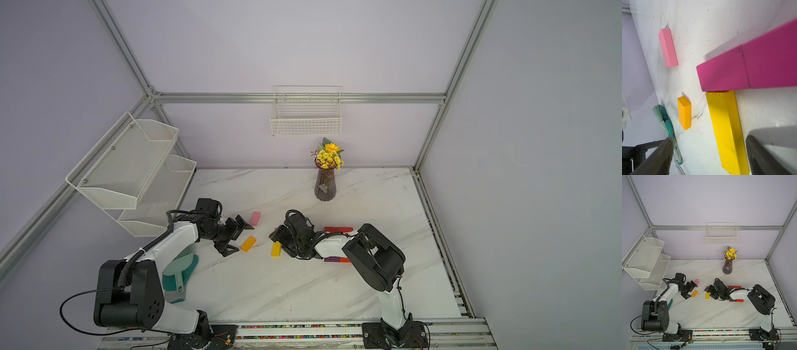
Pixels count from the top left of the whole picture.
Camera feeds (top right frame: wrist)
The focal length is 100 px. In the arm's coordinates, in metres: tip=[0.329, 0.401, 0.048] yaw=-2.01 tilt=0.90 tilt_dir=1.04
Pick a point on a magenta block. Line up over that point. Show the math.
Magenta block: pixel (722, 72)
Spot straight below the gripper: (723, 131)
Offset right in the image ≈ -0.004 m
Offset up in the image ≈ 0.061 m
Image right, in the arm's axes = (cos(yaw), sin(yaw)) = (cos(-2.01), sin(-2.01)) = (-0.425, -0.905)
Image up, in the arm's axes = (-sin(yaw), cos(yaw)) = (0.905, -0.425)
Move = offset right * image right + offset up * image up = -0.004 * (-0.425, -0.905) + 0.061 * (0.905, -0.425) = (0.057, -0.022) m
Target = tip + move = (0.329, 0.401) + (0.057, -0.022) = (0.386, 0.379) m
Length of the move = sqrt(0.057^2 + (-0.022)^2) = 0.061 m
Lined up before moving (within 0.02 m)? 0.061 >= 0.02, so no
